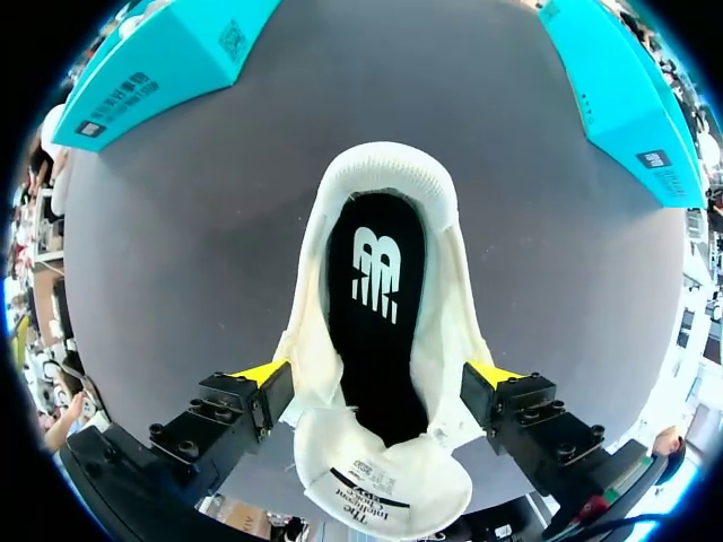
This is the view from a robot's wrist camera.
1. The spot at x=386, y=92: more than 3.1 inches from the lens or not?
yes
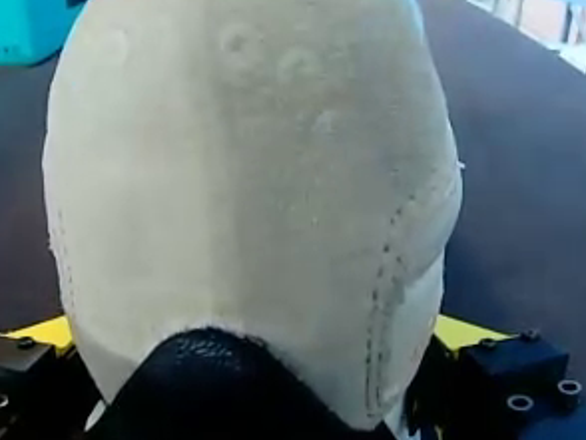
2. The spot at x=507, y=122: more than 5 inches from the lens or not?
yes
